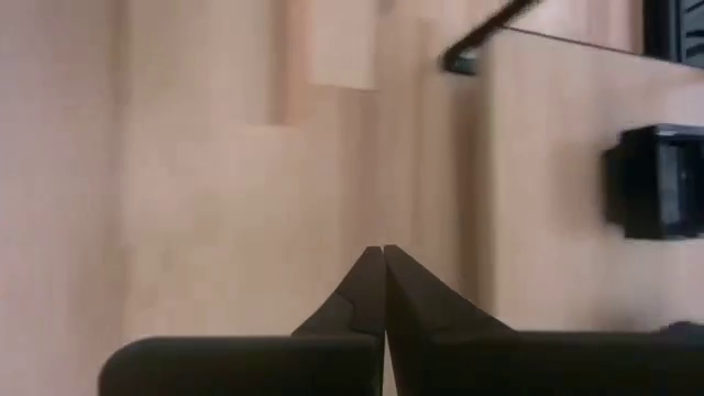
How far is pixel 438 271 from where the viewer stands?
0.232 metres

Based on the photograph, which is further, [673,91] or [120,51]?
[673,91]

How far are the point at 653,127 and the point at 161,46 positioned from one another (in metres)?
0.261

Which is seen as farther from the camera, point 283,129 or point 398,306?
point 283,129

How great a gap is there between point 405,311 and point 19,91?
196 millimetres

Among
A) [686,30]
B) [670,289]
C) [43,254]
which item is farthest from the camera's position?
[686,30]

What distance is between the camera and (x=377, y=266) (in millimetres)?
88

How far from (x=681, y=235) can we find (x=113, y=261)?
0.977 feet

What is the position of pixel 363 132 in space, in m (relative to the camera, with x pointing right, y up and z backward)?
(0.008, 0.042, -0.216)

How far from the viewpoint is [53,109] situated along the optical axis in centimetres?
16.4

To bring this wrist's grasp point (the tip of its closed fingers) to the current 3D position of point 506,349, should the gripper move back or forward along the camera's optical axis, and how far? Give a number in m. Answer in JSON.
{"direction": "back", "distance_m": 0.070}

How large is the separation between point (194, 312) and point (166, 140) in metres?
0.089

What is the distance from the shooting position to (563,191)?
207 mm

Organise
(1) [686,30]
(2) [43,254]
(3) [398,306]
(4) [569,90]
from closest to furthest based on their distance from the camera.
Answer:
(3) [398,306] → (2) [43,254] → (4) [569,90] → (1) [686,30]

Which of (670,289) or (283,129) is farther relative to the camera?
(670,289)

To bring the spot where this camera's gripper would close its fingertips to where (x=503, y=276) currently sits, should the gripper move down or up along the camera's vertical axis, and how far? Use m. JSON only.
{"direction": "down", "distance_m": 0.022}

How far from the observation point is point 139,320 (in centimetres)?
17.4

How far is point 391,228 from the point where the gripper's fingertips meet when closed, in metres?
0.113

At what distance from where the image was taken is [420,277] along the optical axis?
82 mm

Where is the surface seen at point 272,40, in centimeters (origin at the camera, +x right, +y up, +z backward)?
(-4.3, 9.0, -19.9)

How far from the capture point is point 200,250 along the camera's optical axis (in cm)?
18.4

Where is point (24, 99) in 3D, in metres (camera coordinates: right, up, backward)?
(-0.147, 0.046, -0.161)

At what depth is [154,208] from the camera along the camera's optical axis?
17.7 cm

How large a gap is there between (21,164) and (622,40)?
1.352 ft

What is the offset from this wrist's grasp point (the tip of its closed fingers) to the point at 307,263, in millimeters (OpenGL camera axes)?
(-35, -17, -94)

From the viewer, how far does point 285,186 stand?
0.655 feet

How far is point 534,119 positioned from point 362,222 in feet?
0.374
